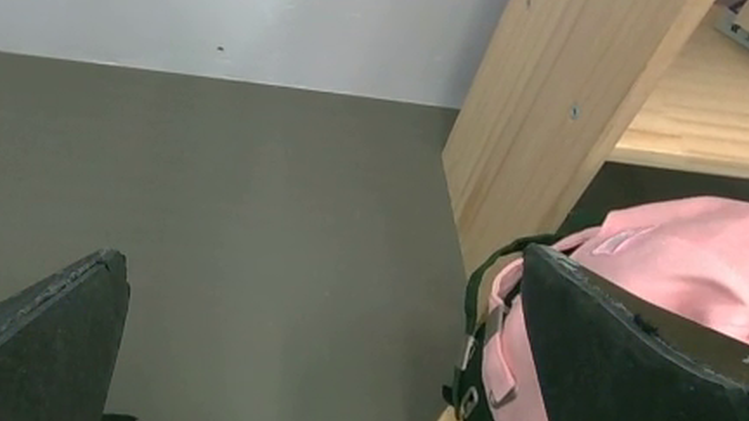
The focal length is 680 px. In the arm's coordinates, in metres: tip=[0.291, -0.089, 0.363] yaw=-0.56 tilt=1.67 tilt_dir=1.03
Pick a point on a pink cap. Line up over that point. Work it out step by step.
Pink cap: pixel (708, 262)
Where the gripper would land: below the picture
Gap right in the picture ≈ 0.176 m
Gap up in the picture ≈ 0.084 m
Picture right, in the arm's axes = (cos(yaw), sin(yaw)) = (cos(-0.56), sin(-0.56)) = (0.847, -0.531)
Picture up, in the arm's axes = (-sin(yaw), cos(yaw)) = (0.531, 0.847)
Move = gap right × picture right + gap up × picture up = 0.176 × (0.847, -0.531) + 0.084 × (0.531, 0.847) = (0.194, -0.022) m
Goal = tip + move = (0.291, -0.089) + (0.194, -0.022) = (0.485, -0.111) m
Length of the move = √(0.194² + (-0.022)²) = 0.195 m
Lined up before the move (within 0.02 m)? 0.195 ≥ 0.02, so no
